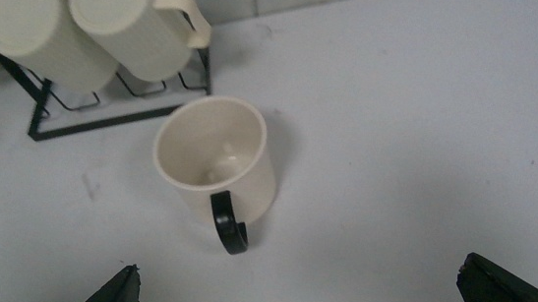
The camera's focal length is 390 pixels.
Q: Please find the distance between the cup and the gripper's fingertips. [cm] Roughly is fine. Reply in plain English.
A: 31 centimeters.
